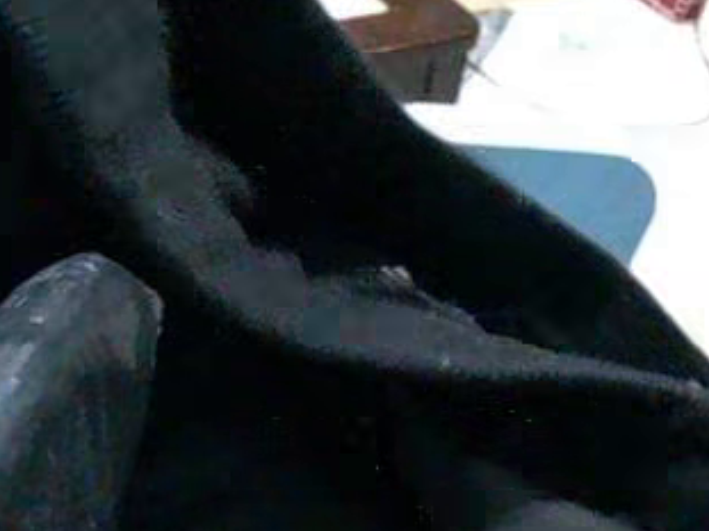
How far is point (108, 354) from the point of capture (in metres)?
0.083

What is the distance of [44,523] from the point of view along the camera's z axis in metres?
0.069

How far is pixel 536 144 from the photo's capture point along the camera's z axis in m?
0.371

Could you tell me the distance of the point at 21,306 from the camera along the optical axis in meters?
0.081

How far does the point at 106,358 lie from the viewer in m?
0.082

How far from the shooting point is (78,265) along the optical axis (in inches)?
3.64

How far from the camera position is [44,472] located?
0.226 ft
